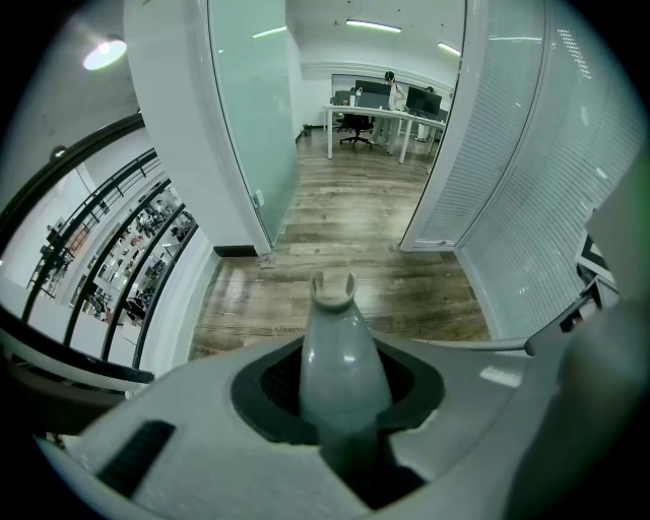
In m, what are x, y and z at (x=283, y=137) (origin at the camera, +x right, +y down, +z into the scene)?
(-0.343, -0.906, 0.948)

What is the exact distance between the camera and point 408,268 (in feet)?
2.942

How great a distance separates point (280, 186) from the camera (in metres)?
1.030

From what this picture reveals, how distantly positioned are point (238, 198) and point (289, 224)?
0.519m

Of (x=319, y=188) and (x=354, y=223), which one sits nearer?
(x=354, y=223)

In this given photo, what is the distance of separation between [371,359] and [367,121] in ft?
12.190

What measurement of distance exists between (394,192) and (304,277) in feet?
4.322

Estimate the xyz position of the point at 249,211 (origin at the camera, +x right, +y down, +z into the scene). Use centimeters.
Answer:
(-41.1, -23.9, 71.4)

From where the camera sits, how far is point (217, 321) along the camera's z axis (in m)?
0.685

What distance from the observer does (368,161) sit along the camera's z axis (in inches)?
81.59

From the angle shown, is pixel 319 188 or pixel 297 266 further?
pixel 319 188

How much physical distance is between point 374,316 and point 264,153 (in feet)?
3.481

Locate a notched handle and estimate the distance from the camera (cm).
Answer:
[338, 345], 8.0 cm

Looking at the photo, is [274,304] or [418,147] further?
[418,147]

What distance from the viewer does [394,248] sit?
0.999 m

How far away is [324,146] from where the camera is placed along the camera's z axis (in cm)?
261.8

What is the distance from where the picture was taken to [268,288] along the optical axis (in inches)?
32.08

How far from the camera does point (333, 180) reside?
1627mm
